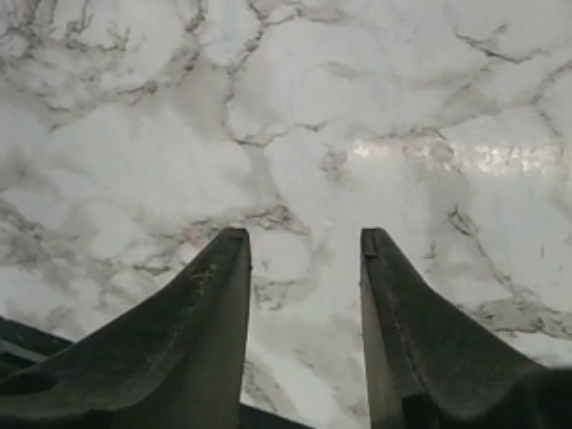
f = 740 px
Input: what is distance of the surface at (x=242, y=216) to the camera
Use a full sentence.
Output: The distance from the camera to the surface at (x=242, y=216) is 36.2 cm.
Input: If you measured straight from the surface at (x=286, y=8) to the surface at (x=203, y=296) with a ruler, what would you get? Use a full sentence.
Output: The direct distance between the surface at (x=286, y=8) and the surface at (x=203, y=296) works out to 22.3 cm.
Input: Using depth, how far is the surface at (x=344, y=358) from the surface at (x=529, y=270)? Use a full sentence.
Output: The distance from the surface at (x=344, y=358) to the surface at (x=529, y=270) is 10.9 cm.
